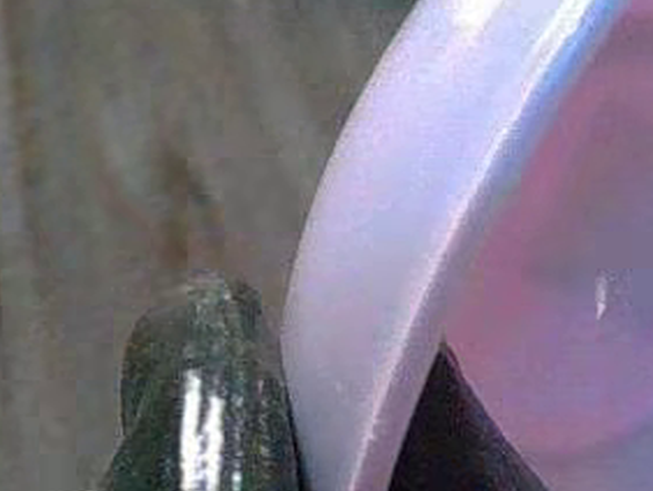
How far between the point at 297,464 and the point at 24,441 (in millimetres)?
87

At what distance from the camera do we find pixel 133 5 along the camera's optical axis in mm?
209

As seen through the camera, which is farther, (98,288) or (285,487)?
(98,288)

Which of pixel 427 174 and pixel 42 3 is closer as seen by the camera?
pixel 427 174

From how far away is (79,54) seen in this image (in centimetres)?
19.2

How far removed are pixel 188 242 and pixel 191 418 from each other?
116mm

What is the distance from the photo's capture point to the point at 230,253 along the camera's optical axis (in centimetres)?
18.5

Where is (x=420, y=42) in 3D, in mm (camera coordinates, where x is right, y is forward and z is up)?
(7, 76, 16)

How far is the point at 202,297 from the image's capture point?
0.085 meters

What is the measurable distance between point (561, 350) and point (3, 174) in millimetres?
99

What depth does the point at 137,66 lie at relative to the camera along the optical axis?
0.199 meters

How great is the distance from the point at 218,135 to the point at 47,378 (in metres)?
0.073

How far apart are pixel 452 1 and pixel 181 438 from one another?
0.040 m

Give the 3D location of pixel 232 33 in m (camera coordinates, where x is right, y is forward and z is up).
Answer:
(-0.023, 0.225, 0.051)

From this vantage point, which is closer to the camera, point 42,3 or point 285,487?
point 285,487

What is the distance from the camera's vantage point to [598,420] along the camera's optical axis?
5.69 inches

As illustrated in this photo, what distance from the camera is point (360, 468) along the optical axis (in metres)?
0.062

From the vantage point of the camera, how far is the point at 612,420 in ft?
0.478

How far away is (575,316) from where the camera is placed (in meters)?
0.138

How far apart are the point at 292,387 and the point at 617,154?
0.250 feet

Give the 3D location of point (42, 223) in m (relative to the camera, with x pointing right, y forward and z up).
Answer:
(-0.051, 0.164, 0.004)
